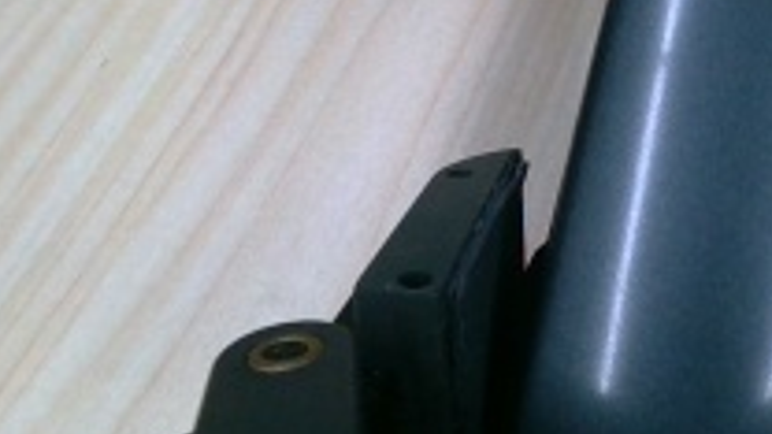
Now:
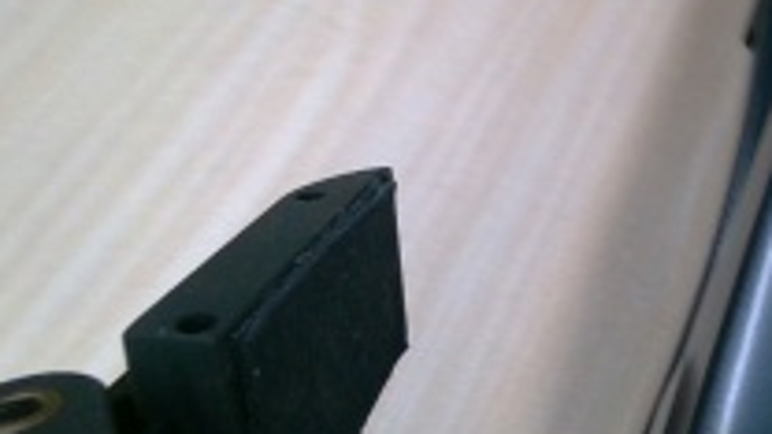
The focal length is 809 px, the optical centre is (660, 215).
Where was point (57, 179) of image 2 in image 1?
[12, 105]
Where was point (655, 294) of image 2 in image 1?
hidden
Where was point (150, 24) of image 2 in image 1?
out of view
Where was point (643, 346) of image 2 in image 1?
hidden
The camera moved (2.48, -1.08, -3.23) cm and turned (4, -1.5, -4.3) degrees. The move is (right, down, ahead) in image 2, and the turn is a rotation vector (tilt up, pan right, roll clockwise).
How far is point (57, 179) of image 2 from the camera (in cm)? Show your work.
Match in image 1: (12, 105)
Lens distortion: too large to triangulate
Depth by eye ≈ 18.6 cm
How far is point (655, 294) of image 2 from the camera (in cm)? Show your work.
Match in image 1: hidden, so can't triangulate
Depth by eye ≈ 18.9 cm
